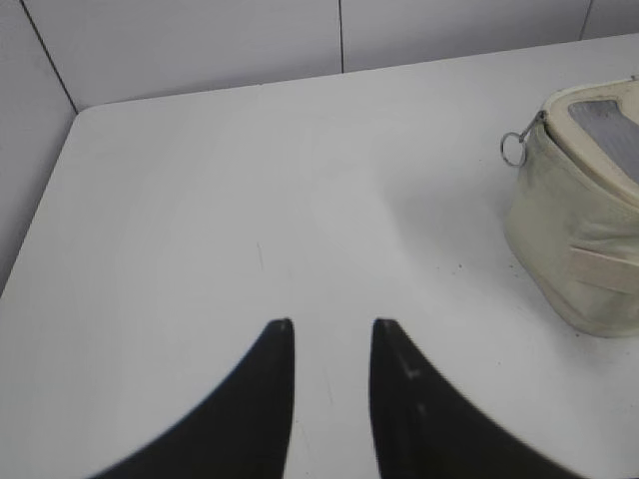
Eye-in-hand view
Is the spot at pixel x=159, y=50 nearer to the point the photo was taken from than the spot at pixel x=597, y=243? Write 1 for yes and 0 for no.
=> 0
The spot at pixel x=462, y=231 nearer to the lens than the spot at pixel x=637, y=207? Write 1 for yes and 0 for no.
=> 0
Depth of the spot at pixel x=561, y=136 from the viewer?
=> 35.4 centimeters.
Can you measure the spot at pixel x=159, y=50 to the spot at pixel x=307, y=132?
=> 24.8 centimeters.
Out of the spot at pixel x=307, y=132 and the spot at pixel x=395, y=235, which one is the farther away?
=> The spot at pixel x=307, y=132.
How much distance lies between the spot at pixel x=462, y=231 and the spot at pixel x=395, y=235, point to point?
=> 6.5 centimeters.
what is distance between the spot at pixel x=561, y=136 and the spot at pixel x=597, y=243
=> 8.2 centimeters.
